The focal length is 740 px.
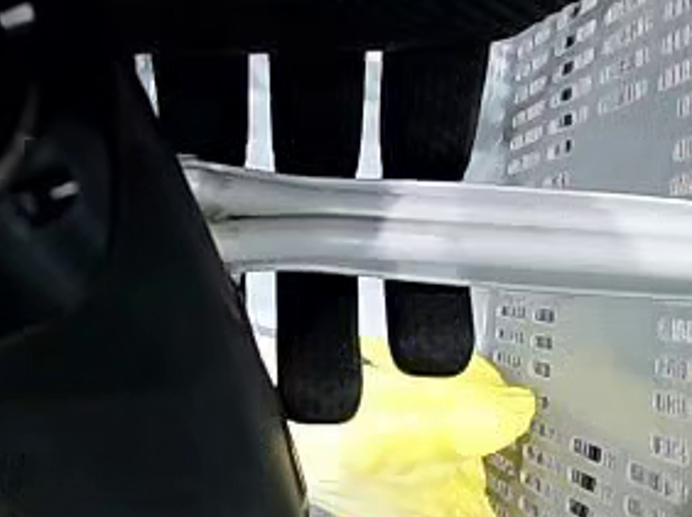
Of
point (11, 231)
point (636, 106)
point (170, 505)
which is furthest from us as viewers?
point (636, 106)

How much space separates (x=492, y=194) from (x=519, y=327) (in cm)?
35.1

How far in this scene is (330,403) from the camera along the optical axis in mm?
131

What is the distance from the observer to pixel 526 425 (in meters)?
0.419

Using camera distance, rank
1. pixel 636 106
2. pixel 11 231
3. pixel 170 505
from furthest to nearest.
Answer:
pixel 636 106
pixel 170 505
pixel 11 231

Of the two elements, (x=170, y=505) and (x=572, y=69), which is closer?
(x=170, y=505)

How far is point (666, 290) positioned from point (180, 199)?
90 millimetres

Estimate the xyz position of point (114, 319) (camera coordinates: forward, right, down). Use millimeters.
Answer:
(60, -20, 5)

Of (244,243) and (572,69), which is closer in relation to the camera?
(244,243)

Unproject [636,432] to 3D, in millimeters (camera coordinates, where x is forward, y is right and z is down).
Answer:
(335, 123, 75)

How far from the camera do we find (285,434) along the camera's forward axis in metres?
0.093

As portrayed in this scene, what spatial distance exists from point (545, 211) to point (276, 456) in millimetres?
48

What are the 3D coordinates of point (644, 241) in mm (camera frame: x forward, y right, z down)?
(115, 43, -2)

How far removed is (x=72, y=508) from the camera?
7.3 cm

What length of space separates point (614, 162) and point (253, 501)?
0.320 metres

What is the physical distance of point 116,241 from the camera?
0.191 feet

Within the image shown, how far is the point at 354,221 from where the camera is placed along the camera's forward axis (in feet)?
0.317

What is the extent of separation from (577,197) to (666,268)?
0.026 metres

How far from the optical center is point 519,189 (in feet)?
0.335

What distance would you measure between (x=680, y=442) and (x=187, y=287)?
289 mm

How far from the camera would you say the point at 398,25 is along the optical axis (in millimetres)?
71

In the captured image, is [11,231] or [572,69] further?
[572,69]

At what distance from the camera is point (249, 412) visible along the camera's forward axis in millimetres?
79
